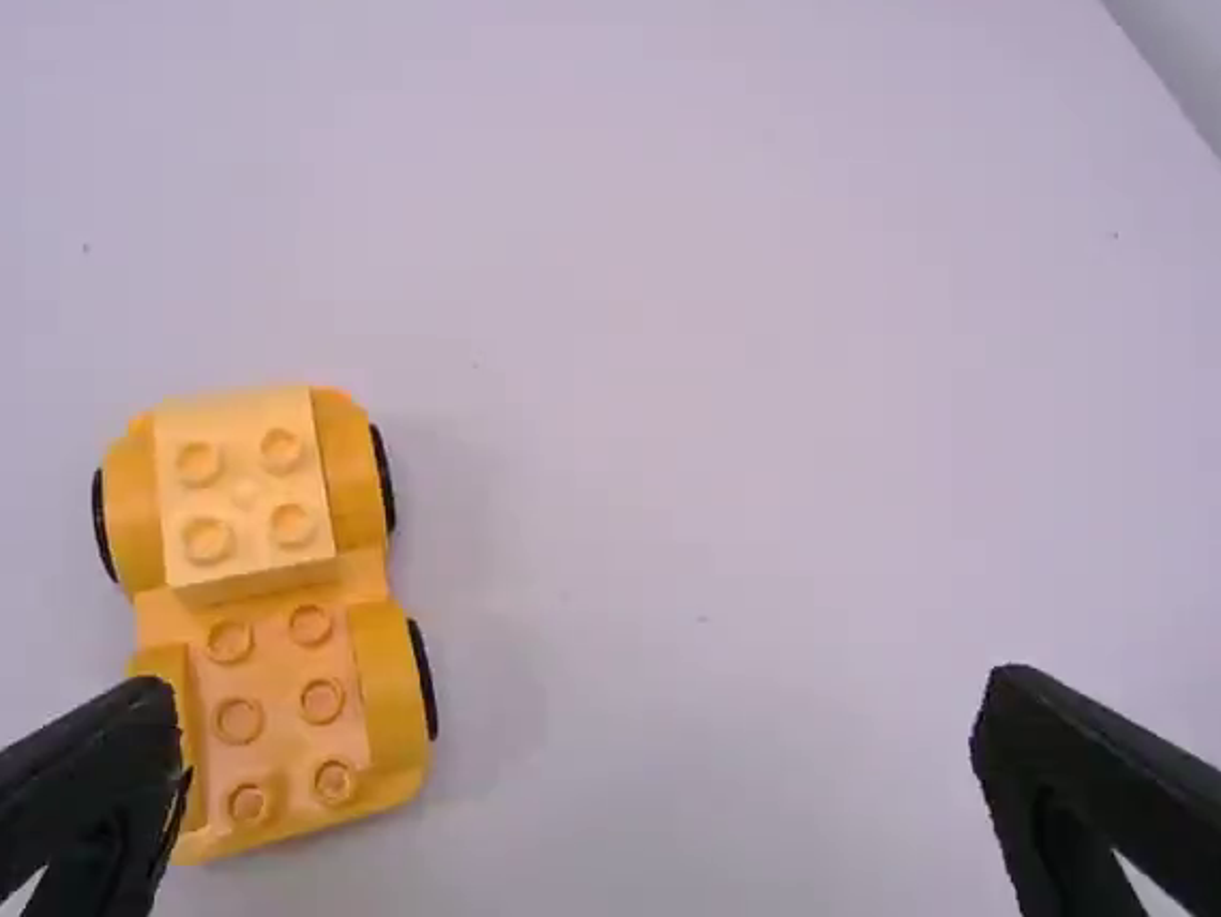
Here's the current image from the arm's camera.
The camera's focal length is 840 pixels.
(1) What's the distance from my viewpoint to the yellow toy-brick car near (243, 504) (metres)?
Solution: 0.166 metres
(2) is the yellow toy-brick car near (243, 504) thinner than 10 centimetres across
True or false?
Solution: true
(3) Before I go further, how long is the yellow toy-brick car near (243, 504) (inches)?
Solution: 3.5 inches
